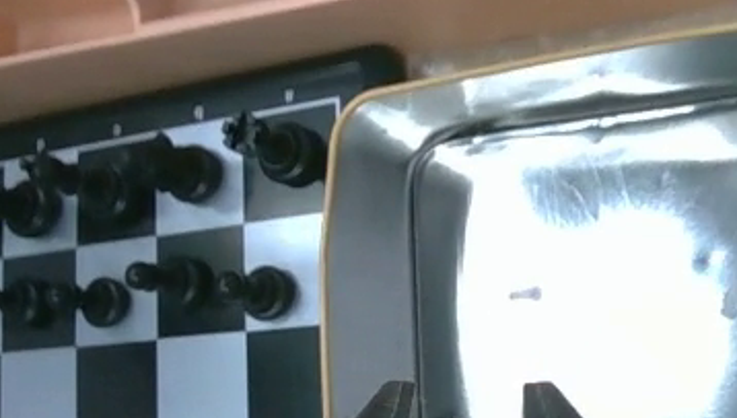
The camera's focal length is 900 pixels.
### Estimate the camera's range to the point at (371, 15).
24.5 centimeters.

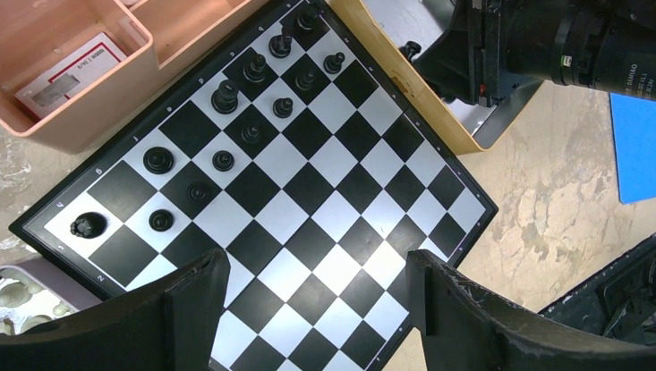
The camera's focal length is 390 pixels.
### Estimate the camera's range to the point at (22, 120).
23.3 centimeters.

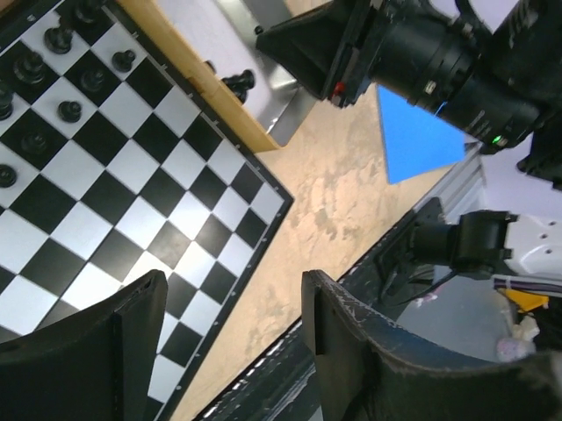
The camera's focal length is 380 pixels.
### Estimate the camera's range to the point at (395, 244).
56.4 centimeters.

